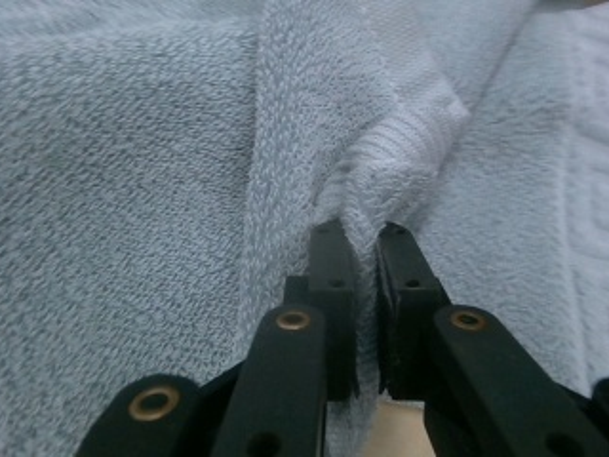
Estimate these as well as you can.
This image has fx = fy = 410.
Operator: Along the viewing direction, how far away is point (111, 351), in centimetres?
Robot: 9.1
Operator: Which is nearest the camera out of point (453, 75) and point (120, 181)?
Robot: point (120, 181)
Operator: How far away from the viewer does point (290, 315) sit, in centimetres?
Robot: 7.3
